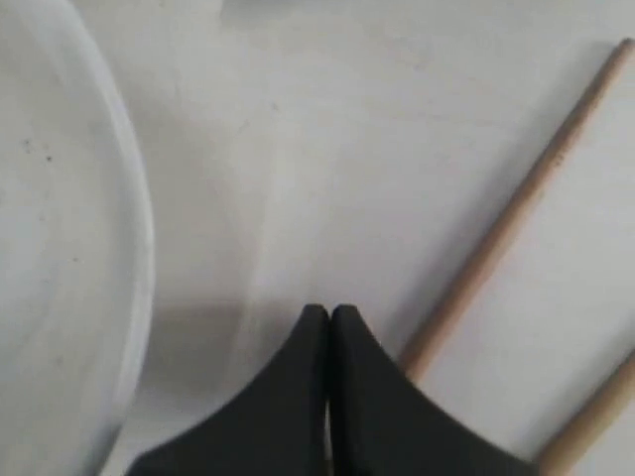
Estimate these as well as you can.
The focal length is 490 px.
The distance between the camera and the spot at pixel (177, 372) comes out to 12 cm.
The z-distance from the camera to the spot at pixel (569, 23) is 13 cm.
Along the camera's viewing axis, the spot at pixel (215, 242) is 12 cm out.
The distance separating the spot at pixel (251, 145) and the spot at pixel (429, 69) is roughly 5 cm.
The camera sees the spot at pixel (506, 445) at a depth of 14 cm.
